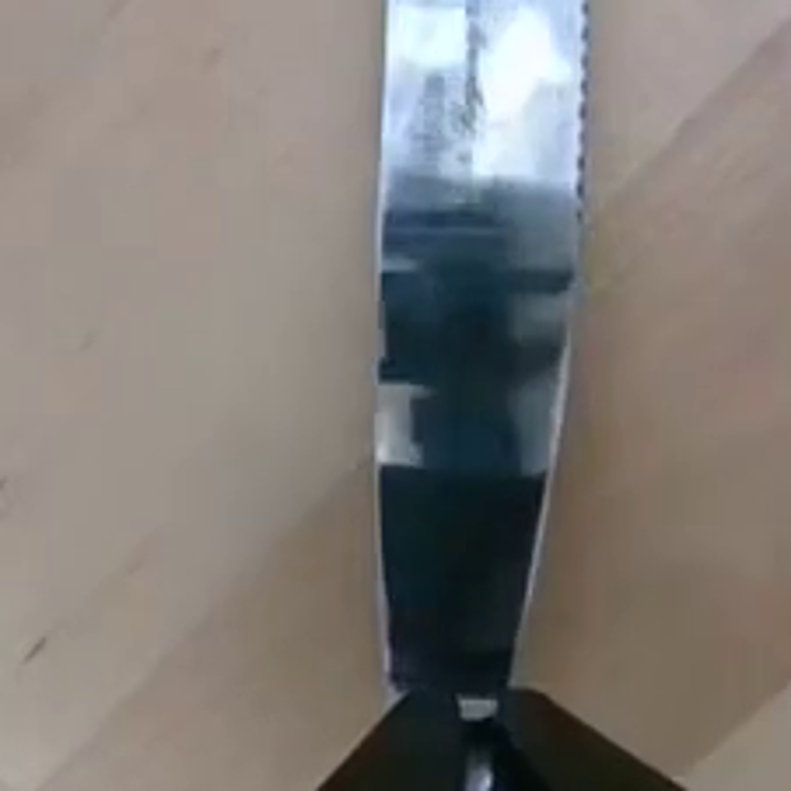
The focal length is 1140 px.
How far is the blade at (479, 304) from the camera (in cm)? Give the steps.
Real size: about 1.7 cm
Edge pixels: (384, 302), (573, 307)
Size in the image = sqrt((573 - 384)^2 + (307 - 302)^2) = 189 px
Distance from the camera = focal length * real size / size in the image = 1140 * 1.7 / 189 = 10.3 cm
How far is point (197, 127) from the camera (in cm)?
10.8
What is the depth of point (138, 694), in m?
0.120
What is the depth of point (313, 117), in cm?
10.7
